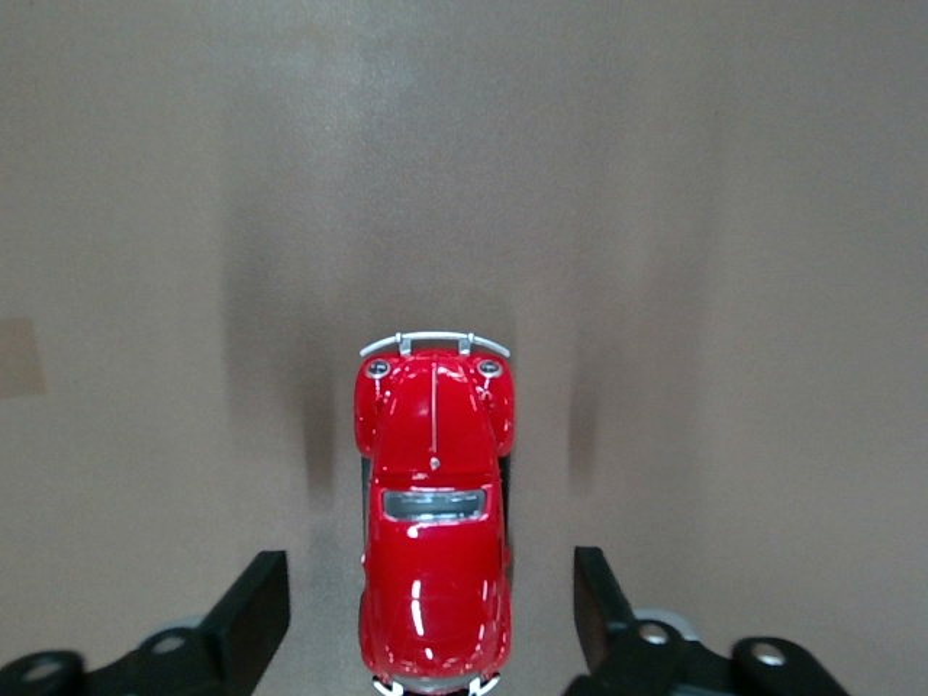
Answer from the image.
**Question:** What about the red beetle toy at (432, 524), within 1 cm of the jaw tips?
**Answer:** No

